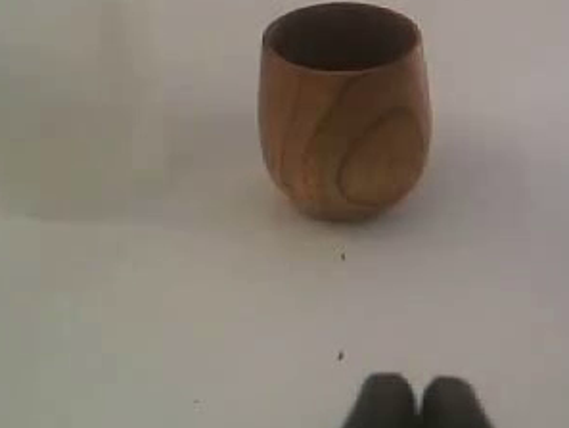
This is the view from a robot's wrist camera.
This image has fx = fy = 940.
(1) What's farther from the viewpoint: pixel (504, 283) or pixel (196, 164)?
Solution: pixel (196, 164)
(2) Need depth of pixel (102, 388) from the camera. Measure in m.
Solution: 0.383 m
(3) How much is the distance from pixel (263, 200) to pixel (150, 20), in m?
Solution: 0.235 m
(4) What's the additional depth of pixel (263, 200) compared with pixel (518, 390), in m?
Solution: 0.116 m
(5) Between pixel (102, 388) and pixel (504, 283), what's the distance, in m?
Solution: 0.176 m
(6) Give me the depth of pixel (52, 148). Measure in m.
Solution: 0.454 m
